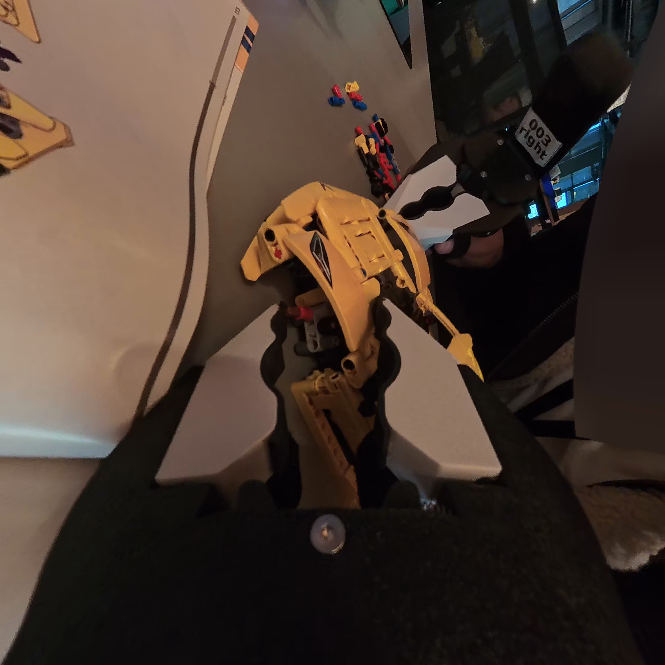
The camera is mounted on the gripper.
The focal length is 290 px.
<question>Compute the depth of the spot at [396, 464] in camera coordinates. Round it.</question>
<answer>3 inches</answer>
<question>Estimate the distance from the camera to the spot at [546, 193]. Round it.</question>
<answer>136 inches</answer>
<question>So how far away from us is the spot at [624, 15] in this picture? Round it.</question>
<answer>166 inches</answer>
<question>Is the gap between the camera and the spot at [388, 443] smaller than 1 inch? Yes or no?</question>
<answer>no</answer>
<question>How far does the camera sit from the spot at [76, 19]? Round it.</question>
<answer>4 inches</answer>
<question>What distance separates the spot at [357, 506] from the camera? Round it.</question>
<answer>6 inches</answer>
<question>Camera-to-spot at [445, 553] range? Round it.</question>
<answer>2 inches</answer>
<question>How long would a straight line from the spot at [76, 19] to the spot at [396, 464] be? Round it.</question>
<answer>7 inches</answer>
